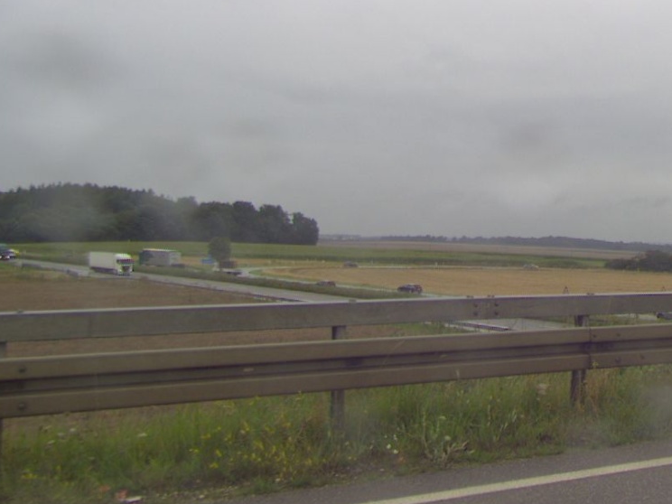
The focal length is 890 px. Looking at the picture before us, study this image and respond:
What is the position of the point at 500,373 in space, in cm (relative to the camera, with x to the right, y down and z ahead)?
(127, 89, 669)

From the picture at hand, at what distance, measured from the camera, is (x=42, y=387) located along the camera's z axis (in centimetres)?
5495

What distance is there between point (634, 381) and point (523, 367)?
134 cm

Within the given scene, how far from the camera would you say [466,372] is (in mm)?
6086

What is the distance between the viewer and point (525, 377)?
6.79 metres

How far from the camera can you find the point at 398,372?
19.3 feet

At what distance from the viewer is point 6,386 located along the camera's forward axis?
5476 cm

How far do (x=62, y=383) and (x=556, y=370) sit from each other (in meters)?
51.6

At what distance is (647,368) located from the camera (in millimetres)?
7363

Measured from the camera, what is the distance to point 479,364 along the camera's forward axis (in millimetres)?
6077

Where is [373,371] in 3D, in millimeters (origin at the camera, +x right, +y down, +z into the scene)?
(264, 732, 5763)

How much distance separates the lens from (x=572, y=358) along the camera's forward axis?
640 centimetres

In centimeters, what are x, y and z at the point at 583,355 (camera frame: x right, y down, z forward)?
(185, 75, 641)

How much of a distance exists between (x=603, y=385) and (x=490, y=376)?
3.15 ft

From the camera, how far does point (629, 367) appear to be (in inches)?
288
